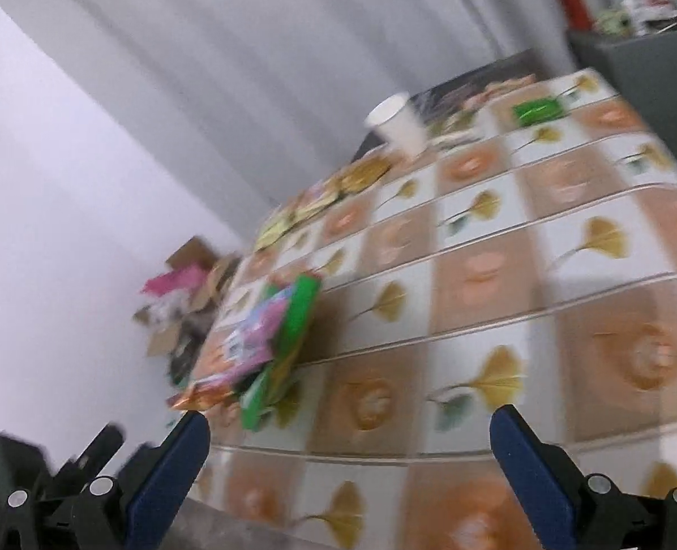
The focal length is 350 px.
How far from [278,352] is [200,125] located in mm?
1328

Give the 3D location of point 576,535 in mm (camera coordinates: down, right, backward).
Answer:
(55, 52, -46)

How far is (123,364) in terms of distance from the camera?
1319mm

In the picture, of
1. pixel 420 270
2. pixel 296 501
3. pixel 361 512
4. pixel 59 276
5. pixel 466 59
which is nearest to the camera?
pixel 361 512

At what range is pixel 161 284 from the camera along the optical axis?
1294mm

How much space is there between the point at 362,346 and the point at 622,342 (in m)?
0.212

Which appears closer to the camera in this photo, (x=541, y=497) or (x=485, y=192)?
(x=541, y=497)

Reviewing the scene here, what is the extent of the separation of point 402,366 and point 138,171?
1.304 metres

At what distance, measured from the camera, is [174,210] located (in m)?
1.272

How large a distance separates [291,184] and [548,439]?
139.9 centimetres

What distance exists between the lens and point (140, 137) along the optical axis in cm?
106.7

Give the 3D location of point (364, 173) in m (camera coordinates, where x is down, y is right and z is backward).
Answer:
(-0.166, 0.042, -0.553)

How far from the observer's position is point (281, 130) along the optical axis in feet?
4.099

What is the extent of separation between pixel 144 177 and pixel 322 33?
0.829 m

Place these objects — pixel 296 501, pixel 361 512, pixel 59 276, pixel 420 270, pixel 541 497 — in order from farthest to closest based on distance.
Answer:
pixel 59 276 → pixel 420 270 → pixel 296 501 → pixel 361 512 → pixel 541 497

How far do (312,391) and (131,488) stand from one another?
0.818 feet

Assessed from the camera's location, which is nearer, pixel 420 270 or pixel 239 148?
pixel 420 270

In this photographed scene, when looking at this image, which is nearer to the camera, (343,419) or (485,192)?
(343,419)

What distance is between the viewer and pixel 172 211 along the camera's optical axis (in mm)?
1280

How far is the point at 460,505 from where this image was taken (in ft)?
0.513

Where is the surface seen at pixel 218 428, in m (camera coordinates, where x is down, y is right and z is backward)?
(0.174, -0.141, -0.359)

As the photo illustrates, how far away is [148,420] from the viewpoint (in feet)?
4.291

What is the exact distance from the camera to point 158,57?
41.97 inches
